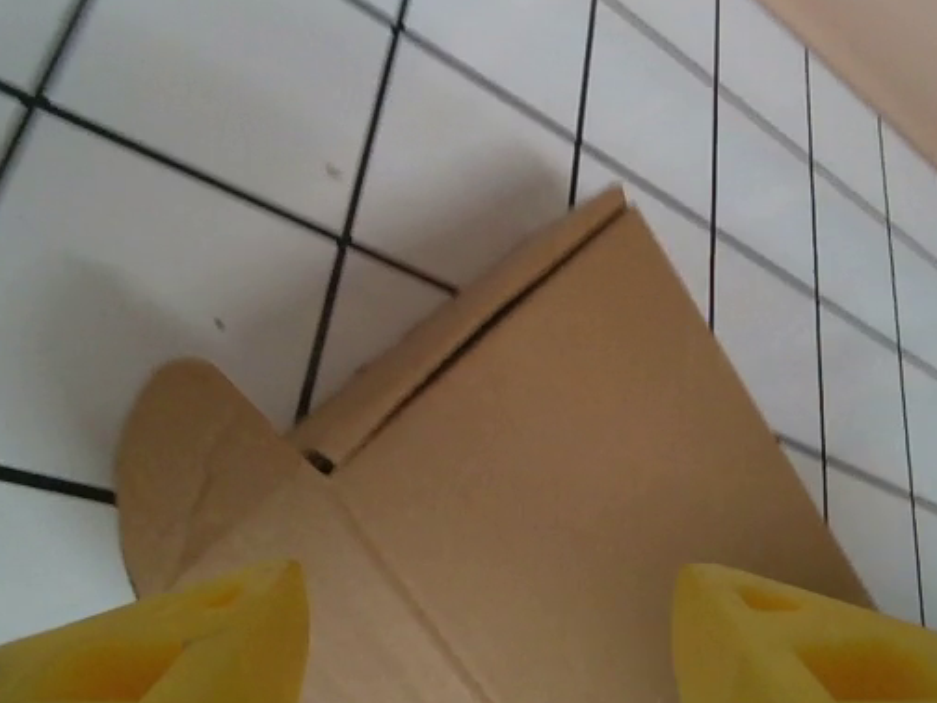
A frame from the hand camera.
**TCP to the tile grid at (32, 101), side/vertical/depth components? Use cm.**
The move is 12.9 centimeters left, 3.8 centimeters up and 14.4 centimeters forward.

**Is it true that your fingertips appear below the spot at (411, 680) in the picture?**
No.

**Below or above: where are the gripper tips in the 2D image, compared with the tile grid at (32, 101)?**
The gripper tips appear below the tile grid at (32, 101) in the 2D image.

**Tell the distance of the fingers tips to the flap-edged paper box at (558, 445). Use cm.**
About 13.5 centimeters.

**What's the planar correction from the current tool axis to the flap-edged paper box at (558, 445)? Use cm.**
The sideways and vertical offset from the gripper's axis to the flap-edged paper box at (558, 445) is 2.3 centimeters right and 6.0 centimeters down.

